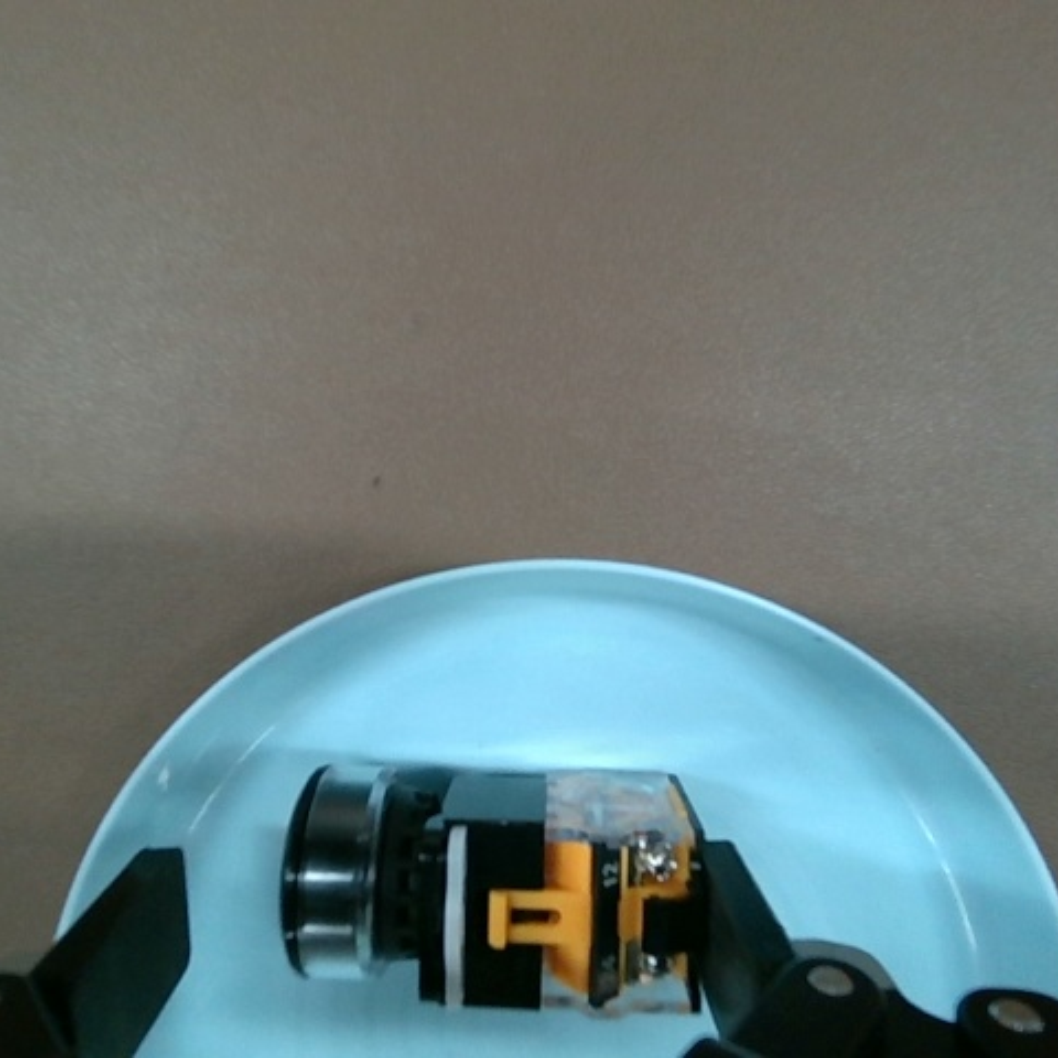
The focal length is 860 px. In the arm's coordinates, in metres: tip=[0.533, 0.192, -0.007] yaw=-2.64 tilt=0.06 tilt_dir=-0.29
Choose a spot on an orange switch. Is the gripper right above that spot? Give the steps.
Orange switch: pixel (505, 884)
Going straight down, the gripper lands at: (444, 861)
Gap right in the picture ≈ 0.013 m
Gap up in the picture ≈ 0.010 m (measured in the arm's xy plane; from this camera angle, the point appears below the landing spot)
Picture right, in the arm's axes = (cos(yaw), sin(yaw)) = (cos(-2.64), sin(-2.64)) = (-0.877, -0.481)
Picture up, in the arm's axes = (-sin(yaw), cos(yaw)) = (0.481, -0.877)
Move = gap right * picture right + gap up * picture up = 0.013 * (-0.877, -0.481) + 0.010 * (0.481, -0.877) = (-0.007, -0.015) m
New position = tip + move = (0.533, 0.192) + (-0.007, -0.015) = (0.526, 0.177) m
Distance to move = sqrt((-0.007)^2 + (-0.015)^2) = 0.017 m
Lined up (within 0.02 m)? 0.017 < 0.02, so yes
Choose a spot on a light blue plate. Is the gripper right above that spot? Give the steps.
Light blue plate: pixel (845, 706)
Going straight down, the gripper lands at: (444, 861)
Gap right in the picture ≈ 0.074 m
Gap up in the picture ≈ 0.031 m
Picture right, in the arm's axes = (cos(yaw), sin(yaw)) = (cos(-2.64), sin(-2.64)) = (-0.877, -0.481)
Picture up, in the arm's axes = (-sin(yaw), cos(yaw)) = (0.481, -0.877)
Move = gap right * picture right + gap up * picture up = 0.074 * (-0.877, -0.481) + 0.031 * (0.481, -0.877) = (-0.050, -0.063) m
New position = tip + move = (0.533, 0.192) + (-0.050, -0.063) = (0.483, 0.129) m
Distance to move = sqrt((-0.050)^2 + (-0.063)^2) = 0.080 m
Lined up (within 0.02 m)? 0.080 >= 0.02, so no
